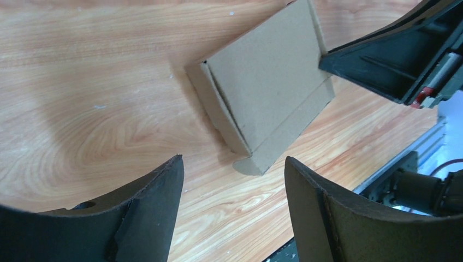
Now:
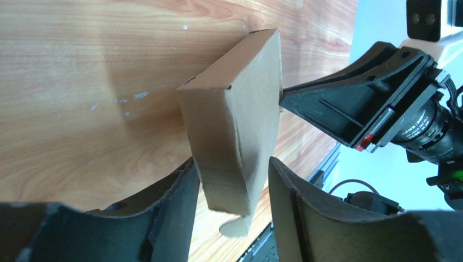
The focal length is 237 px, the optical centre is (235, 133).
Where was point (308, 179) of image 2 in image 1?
[394, 159]
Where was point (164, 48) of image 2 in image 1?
[216, 32]
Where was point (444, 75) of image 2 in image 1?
out of view
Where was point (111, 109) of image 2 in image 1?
[183, 77]
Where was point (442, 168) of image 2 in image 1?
out of view
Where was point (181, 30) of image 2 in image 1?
[228, 16]
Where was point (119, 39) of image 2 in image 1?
[184, 28]
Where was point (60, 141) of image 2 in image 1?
[154, 98]
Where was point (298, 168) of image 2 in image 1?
[374, 146]
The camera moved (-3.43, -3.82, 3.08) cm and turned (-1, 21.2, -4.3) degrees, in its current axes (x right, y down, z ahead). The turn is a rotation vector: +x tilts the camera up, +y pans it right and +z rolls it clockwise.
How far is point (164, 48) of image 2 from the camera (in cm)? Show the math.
In image 1: (216, 32)
Lens distortion: small
Without the rotation = (216, 32) rotated by (1, -21.2, 4.3) degrees = (129, 12)
Shift in y = 12 − 48 = -36 px
Pixels from centre = 12 − 133 = -121 px
Depth = (focal length × move down − pixels from centre × move ahead) / shift = (237 × (-3.82) − (-121) × 3.08) / (-36) = (-905.34 − (-372.68)) / (-36) = -532.66 / (-36) = 14.8 cm
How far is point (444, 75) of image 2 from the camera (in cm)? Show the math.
In image 1: out of view, so can't triangulate
Estimated depth ≈ 18.7 cm
